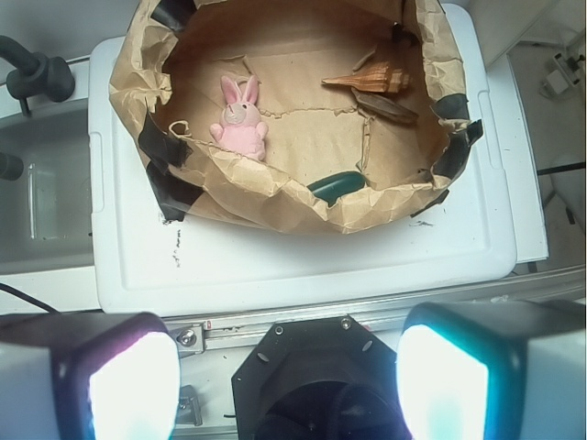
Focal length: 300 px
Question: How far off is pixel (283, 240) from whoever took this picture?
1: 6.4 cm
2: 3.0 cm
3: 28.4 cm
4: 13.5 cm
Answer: 3

